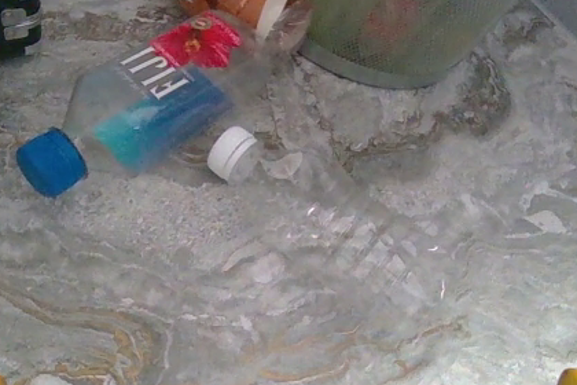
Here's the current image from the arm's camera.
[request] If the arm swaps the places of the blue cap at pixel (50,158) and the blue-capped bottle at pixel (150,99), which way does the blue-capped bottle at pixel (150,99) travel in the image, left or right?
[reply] Left
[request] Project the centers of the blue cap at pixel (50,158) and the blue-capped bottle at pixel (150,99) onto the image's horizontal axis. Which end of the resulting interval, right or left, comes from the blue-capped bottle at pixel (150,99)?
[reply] Right
